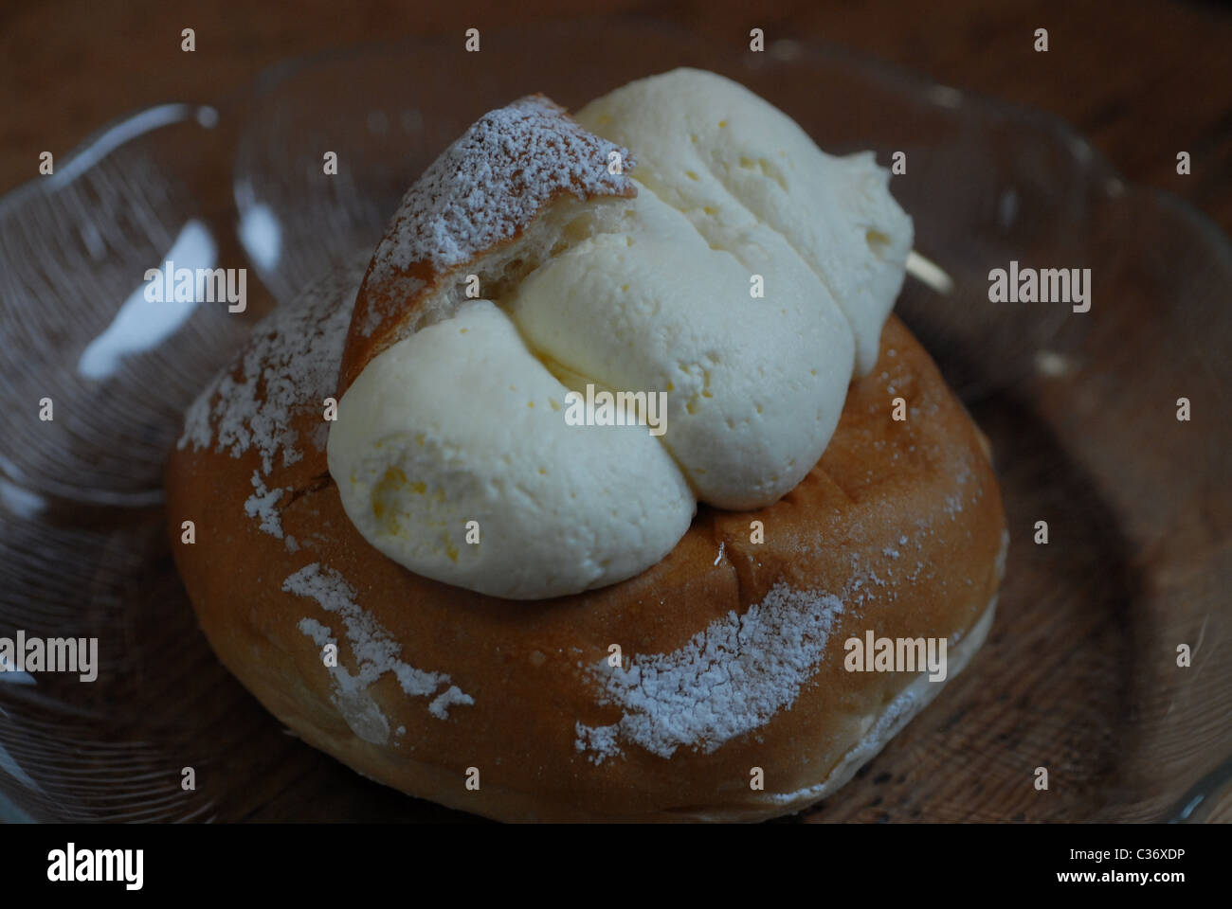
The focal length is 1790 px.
true width of the bread bun @ [554, 658]: 9.9cm
breadth of the semla pastry: 9.2cm
